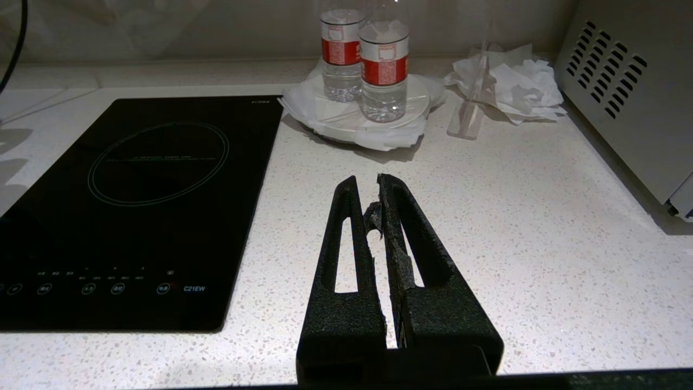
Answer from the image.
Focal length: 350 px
The counter at (x=514, y=216) lies at roughly 15.7 inches from the camera.
Along the camera's viewing axis, the spot at (x=270, y=27) is 23.4 inches out.
Along the camera's viewing axis, the spot at (x=303, y=98) is 20.9 inches out.
The actual distance between the counter at (x=514, y=216) and the spot at (x=255, y=169) is close to 13.0 inches.
